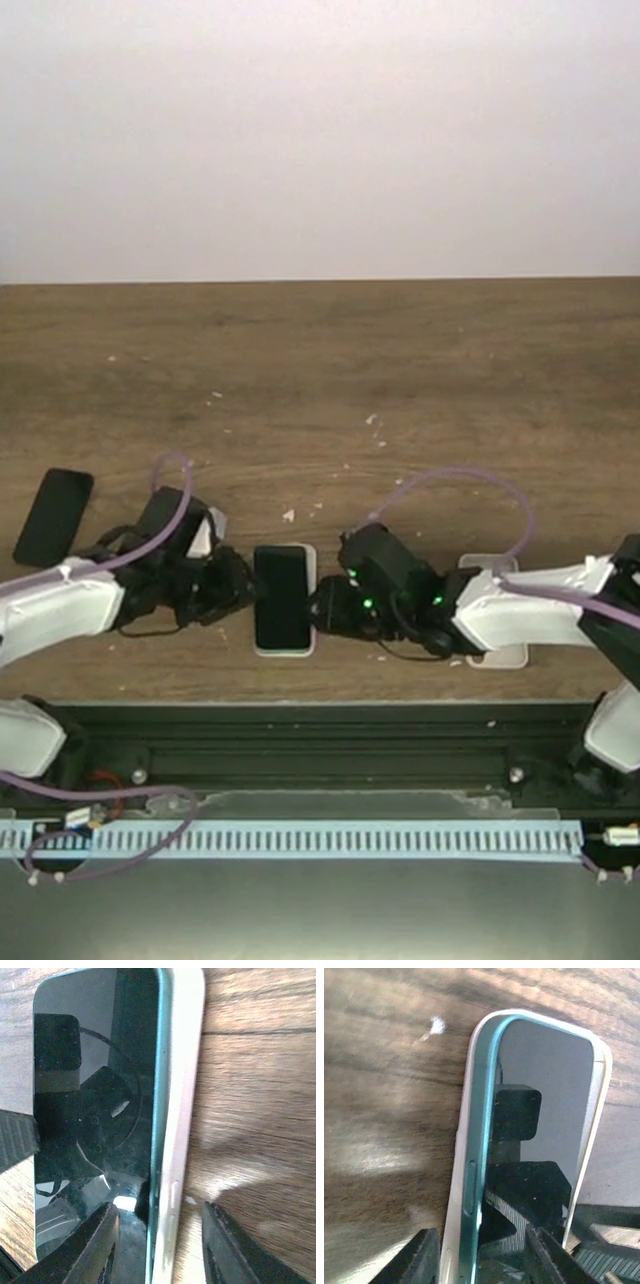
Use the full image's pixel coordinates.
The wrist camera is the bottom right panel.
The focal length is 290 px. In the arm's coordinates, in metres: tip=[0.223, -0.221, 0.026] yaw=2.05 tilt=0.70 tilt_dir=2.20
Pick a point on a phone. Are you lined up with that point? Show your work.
Phone: pixel (550, 1094)
Where the gripper would land if lowered vertically: (472, 1237)
Offset right in the picture ≈ 0.039 m
Offset up in the picture ≈ 0.045 m
Picture right, in the arm's axes = (cos(yaw), sin(yaw)) = (cos(2.05), sin(2.05)) = (-0.461, 0.887)
Picture up, in the arm's axes = (-sin(yaw), cos(yaw)) = (-0.887, -0.461)
Move = offset right * picture right + offset up * picture up = 0.039 * (-0.461, 0.887) + 0.045 * (-0.887, -0.461) = (-0.058, 0.014) m
Target = tip + move = (0.223, -0.221) + (-0.058, 0.014) = (0.165, -0.207) m
Distance to move = sqrt((-0.058)^2 + 0.014^2) = 0.060 m
Lined up (within 0.02 m)? 0.060 >= 0.02, so no
